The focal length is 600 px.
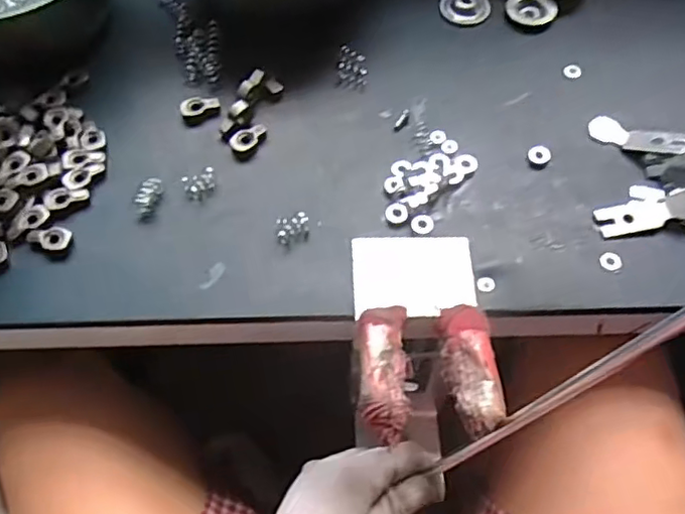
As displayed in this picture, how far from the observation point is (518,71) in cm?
48.5

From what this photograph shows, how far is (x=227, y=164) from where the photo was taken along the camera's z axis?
1.412ft

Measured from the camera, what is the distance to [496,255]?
1.304ft

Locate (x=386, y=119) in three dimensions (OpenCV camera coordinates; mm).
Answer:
(32, -101, 456)

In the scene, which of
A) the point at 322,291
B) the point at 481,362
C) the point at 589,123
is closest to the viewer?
the point at 481,362

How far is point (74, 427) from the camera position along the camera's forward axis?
0.428 metres

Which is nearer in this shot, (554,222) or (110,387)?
(554,222)

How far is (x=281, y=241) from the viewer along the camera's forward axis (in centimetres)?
39.5

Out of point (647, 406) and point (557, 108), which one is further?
point (557, 108)

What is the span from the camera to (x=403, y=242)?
0.399 metres

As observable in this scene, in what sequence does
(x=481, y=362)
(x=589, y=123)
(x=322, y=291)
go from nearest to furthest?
(x=481, y=362) → (x=322, y=291) → (x=589, y=123)

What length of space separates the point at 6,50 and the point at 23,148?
0.285ft

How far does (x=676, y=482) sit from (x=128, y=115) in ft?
1.495

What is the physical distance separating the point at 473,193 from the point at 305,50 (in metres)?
0.176

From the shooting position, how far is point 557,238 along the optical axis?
40.7 cm

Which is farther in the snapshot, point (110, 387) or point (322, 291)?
point (110, 387)

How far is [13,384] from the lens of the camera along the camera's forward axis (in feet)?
1.418

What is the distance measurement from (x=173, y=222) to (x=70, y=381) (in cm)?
15.0

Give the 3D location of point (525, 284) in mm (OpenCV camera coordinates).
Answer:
(115, 18, 387)

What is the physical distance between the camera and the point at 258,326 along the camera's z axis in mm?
385

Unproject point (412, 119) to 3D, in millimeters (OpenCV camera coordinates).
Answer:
(51, -101, 454)

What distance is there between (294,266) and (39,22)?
0.882 ft

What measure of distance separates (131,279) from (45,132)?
128mm
